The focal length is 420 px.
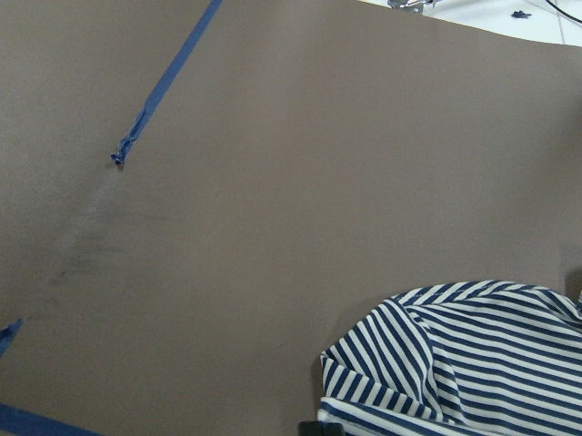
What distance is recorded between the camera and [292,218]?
264 millimetres

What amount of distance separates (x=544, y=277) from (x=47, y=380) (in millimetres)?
279

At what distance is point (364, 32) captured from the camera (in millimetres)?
376

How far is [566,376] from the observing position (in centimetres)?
22.1

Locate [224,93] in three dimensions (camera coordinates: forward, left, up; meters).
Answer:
(0.319, 0.051, 0.096)

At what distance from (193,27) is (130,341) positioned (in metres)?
0.27

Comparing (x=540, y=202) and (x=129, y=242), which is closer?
(x=129, y=242)

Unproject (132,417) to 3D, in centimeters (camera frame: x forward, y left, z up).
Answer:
(19.8, 7.4, -9.2)

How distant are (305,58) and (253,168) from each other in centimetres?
12.5

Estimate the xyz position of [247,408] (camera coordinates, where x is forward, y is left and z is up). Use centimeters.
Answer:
(20.4, 2.1, -9.1)

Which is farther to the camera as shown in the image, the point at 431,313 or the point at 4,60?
the point at 4,60

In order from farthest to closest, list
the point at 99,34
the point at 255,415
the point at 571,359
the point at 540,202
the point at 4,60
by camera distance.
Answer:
the point at 99,34
the point at 4,60
the point at 540,202
the point at 571,359
the point at 255,415

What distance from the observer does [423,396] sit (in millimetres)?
208

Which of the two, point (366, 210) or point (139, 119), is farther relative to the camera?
point (139, 119)

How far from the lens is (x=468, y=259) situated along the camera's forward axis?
258mm

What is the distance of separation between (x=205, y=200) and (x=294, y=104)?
107 mm

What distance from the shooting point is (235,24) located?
0.36 meters

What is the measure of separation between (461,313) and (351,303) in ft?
0.20

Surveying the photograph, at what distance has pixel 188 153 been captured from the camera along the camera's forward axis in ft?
0.94

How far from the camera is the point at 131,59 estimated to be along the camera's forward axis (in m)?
0.33

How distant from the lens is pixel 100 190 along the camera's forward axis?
0.862ft

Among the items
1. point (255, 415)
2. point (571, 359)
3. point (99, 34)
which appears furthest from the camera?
point (99, 34)

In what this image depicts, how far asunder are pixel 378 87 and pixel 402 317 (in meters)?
0.20
